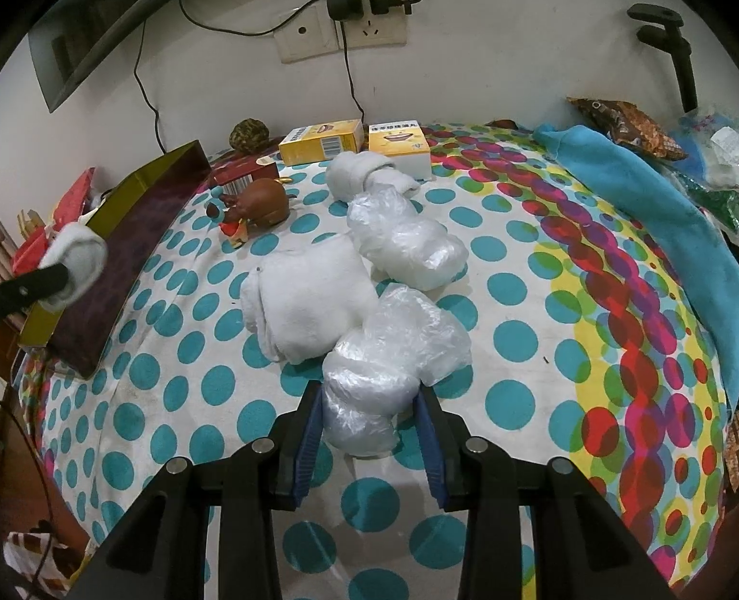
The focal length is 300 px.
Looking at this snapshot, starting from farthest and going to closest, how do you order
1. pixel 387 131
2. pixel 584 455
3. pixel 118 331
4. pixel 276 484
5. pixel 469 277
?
1. pixel 387 131
2. pixel 118 331
3. pixel 469 277
4. pixel 584 455
5. pixel 276 484

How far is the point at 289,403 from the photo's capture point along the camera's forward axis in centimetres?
13.3

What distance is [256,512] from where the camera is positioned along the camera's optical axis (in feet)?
0.16

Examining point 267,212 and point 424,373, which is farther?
point 267,212

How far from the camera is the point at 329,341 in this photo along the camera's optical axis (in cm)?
12.3

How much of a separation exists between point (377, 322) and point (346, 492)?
0.07m

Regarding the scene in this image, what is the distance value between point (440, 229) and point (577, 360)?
0.10 m

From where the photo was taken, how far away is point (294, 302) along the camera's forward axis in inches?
4.60

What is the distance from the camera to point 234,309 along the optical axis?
0.583 feet

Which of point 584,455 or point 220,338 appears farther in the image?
point 220,338

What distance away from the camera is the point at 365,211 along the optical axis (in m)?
0.15

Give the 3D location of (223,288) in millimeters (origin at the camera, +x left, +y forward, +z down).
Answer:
(104, 193, -9)

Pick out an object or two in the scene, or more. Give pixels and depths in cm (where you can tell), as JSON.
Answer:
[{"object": "brown toy animal", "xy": [260, 206], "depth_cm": 20.4}, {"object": "blue cloth", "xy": [658, 219]}, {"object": "folded white towel", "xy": [307, 305], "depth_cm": 11.8}]

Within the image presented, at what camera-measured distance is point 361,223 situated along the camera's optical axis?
0.15 m

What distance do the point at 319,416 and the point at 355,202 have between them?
111mm

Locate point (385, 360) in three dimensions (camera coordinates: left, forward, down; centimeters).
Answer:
(-0.6, 10.3, 2.1)

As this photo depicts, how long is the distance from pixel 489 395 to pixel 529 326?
46mm

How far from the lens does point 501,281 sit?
0.16 meters
